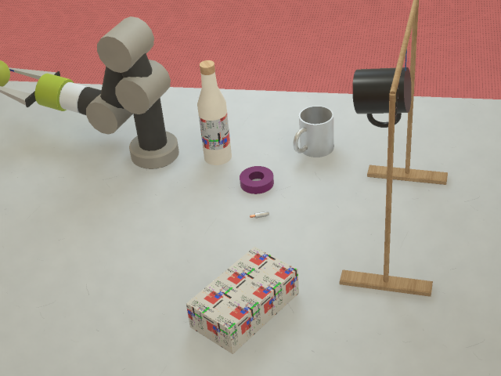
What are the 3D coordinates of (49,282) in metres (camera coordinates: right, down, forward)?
(-0.372, 0.175, 1.569)

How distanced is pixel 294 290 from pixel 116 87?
574 mm

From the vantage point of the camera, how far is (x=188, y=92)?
2.059 m

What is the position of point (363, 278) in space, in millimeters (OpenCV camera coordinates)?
(200, 160, 1501)

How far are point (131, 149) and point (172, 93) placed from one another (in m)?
0.283

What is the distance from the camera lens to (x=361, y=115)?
192.7 centimetres

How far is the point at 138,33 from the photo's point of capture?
1682 mm

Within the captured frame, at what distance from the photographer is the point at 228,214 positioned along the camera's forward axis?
1.686m

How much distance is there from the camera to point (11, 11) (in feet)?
13.619

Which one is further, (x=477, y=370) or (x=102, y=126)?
(x=102, y=126)

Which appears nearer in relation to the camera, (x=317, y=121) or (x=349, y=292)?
(x=349, y=292)

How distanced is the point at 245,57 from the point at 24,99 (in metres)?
1.864

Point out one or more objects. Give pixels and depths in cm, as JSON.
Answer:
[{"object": "bottle", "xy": [213, 117], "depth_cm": 174.3}, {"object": "mug", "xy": [377, 92], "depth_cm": 143.2}]

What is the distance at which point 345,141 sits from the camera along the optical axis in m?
1.852

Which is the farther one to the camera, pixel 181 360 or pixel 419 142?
pixel 419 142

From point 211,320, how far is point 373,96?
0.464 m

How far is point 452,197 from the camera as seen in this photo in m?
1.678

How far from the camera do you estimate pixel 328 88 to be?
11.086 ft
